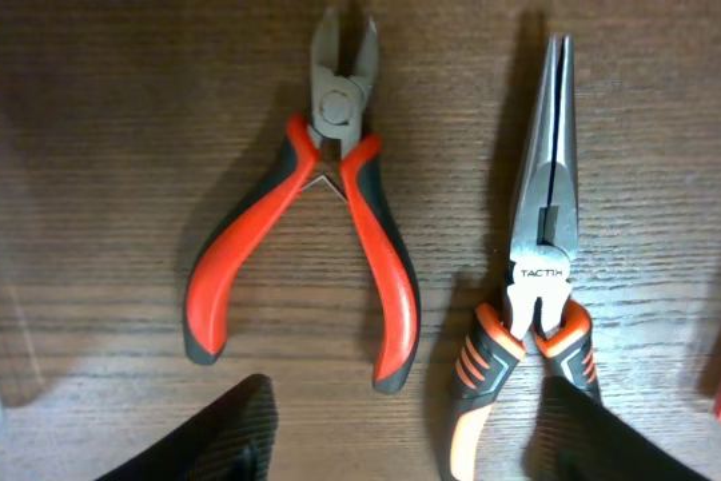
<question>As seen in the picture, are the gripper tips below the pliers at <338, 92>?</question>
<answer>Yes</answer>
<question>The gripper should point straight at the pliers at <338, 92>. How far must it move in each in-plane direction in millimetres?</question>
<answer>16mm left, 60mm up</answer>
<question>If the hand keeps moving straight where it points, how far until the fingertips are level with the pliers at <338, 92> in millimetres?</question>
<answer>Roughly 39mm</answer>
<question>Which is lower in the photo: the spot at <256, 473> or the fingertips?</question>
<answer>The spot at <256, 473></answer>
